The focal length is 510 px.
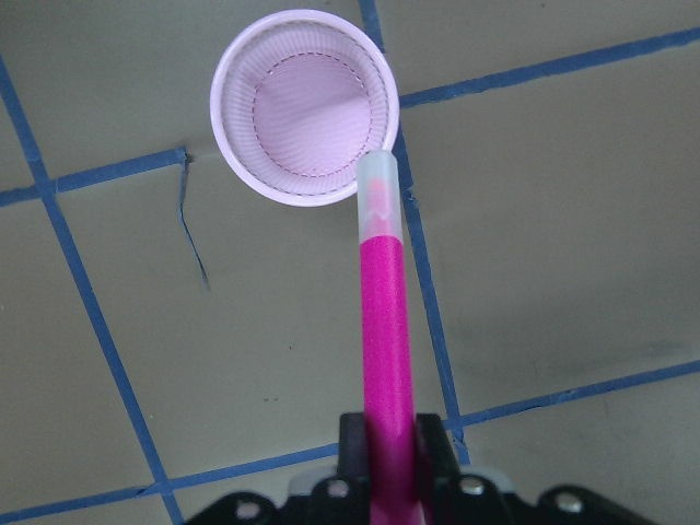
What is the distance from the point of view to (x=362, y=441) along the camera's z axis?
0.14m

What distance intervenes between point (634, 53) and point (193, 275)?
33.4 centimetres

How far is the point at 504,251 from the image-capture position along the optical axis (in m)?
0.36

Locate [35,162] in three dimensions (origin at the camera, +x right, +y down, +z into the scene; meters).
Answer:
(-0.211, -0.067, 0.337)

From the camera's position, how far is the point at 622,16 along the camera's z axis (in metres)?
0.33

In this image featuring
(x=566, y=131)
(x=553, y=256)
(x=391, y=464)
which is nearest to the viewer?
(x=391, y=464)

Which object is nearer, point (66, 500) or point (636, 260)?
point (636, 260)

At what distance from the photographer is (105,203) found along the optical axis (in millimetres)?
346

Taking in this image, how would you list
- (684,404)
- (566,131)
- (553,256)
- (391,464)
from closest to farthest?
(391,464)
(566,131)
(553,256)
(684,404)

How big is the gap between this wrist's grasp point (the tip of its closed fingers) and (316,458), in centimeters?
26.8

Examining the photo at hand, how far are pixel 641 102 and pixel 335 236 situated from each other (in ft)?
0.74

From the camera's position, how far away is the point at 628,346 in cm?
38.9

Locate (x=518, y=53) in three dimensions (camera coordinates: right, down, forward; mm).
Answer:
(108, -136, 330)

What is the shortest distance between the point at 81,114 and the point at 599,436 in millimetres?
452

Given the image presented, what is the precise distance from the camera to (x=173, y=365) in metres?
0.38

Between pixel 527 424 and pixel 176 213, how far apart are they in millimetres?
312

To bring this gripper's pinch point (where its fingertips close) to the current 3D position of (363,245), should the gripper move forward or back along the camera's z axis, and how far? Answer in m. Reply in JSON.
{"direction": "forward", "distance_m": 0.019}

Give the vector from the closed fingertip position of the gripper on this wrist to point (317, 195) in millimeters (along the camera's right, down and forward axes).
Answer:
(-29, -91, 95)

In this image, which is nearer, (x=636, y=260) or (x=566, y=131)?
(x=566, y=131)

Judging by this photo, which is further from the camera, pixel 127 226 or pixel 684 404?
pixel 684 404

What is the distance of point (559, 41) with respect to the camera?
32.9cm

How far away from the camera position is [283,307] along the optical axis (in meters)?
0.37

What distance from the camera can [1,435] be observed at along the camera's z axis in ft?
1.28

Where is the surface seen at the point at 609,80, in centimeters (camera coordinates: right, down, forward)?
(17.1, -12.1, 33.7)

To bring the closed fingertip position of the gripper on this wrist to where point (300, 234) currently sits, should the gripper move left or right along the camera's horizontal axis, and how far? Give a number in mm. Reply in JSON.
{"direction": "left", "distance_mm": 48}

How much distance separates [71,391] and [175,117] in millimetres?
219

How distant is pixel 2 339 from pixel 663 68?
498 mm
